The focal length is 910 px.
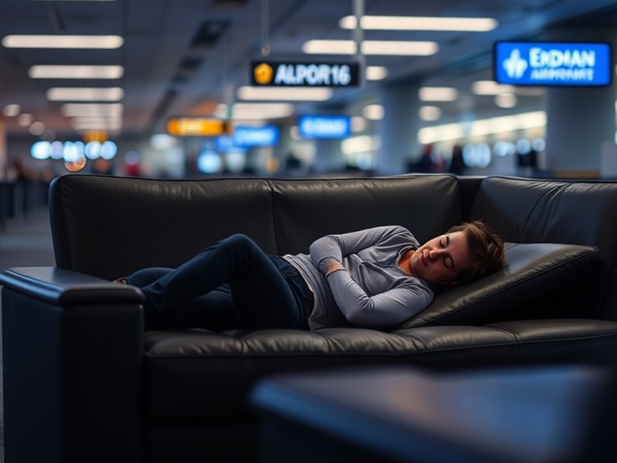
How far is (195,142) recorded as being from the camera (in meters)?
39.6

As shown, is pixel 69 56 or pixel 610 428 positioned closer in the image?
pixel 610 428

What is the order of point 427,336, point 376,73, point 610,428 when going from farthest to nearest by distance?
point 376,73 > point 427,336 > point 610,428

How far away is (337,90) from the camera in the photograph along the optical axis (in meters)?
20.2

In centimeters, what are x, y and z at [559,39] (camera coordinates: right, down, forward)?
(325, -249, 1167)

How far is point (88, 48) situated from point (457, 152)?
23.0 feet

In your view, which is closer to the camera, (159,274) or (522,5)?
(159,274)

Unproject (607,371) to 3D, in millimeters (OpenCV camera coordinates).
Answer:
(189, 88, 567)

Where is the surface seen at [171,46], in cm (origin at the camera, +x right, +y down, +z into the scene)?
(-213, -288, 1416)

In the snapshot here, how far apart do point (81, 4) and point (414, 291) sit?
8682 mm

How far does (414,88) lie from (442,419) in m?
18.0

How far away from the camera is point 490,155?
101 feet

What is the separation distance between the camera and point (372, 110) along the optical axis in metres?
26.5

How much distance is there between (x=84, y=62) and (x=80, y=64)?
0.39 m

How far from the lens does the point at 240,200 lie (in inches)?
128

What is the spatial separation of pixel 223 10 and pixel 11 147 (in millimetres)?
31848

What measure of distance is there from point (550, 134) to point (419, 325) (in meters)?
9.37

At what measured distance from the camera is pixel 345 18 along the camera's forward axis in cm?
1188

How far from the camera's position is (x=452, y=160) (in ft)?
56.1

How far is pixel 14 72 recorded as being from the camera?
16857 millimetres

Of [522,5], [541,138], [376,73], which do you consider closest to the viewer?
[522,5]

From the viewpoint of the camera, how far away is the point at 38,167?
137 feet

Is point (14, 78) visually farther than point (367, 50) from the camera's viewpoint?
Yes
